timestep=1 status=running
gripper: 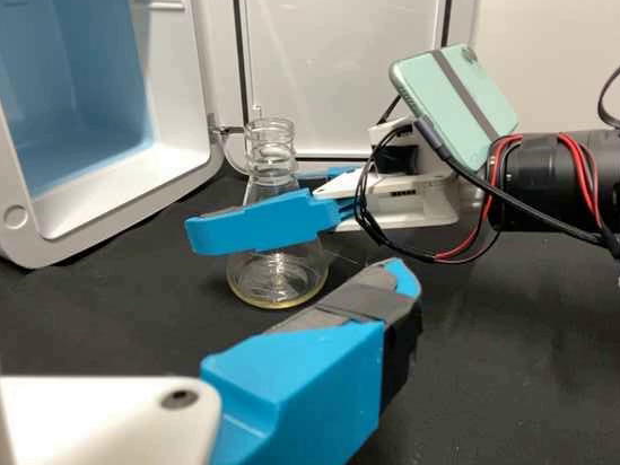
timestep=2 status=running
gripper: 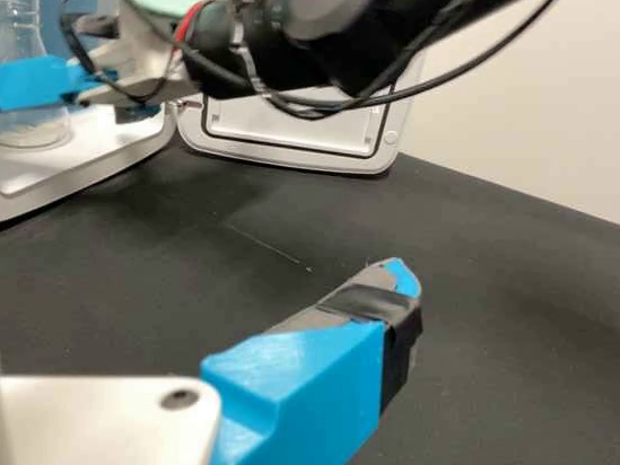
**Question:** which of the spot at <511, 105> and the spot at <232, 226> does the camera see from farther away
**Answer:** the spot at <511, 105>

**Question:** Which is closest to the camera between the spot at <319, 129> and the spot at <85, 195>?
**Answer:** the spot at <85, 195>

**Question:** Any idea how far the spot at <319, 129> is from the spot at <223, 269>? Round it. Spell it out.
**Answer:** twenty-three centimetres

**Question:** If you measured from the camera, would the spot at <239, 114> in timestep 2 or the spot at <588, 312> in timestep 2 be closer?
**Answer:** the spot at <588, 312> in timestep 2

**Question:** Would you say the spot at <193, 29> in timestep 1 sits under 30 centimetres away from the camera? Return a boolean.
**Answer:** false

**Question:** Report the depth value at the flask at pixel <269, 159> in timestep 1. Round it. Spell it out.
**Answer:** thirty-four centimetres

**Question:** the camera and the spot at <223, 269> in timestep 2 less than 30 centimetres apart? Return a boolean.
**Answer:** false

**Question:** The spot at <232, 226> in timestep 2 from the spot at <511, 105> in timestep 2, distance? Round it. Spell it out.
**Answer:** thirty-nine centimetres

